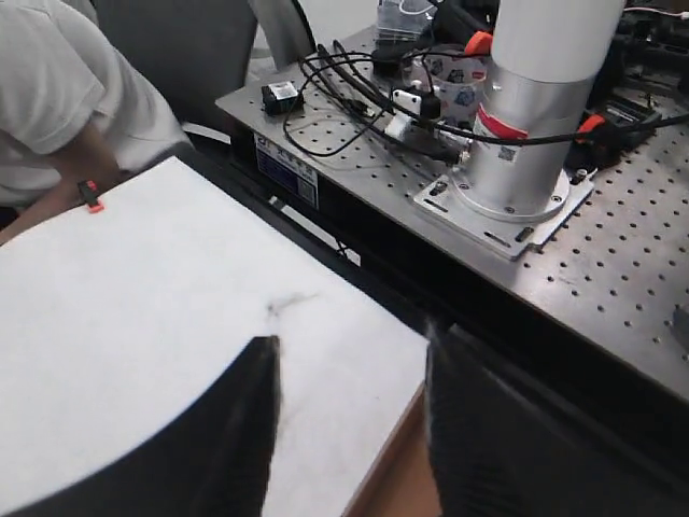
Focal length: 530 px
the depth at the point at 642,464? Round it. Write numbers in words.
forty centimetres

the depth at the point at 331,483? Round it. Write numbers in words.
forty-one centimetres

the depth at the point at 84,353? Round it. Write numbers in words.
forty-nine centimetres

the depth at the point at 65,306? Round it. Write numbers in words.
fifty-two centimetres

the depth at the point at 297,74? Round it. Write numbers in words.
seventy centimetres

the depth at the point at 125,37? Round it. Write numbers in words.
one hundred two centimetres

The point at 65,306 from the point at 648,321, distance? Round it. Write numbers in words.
fifty-four centimetres

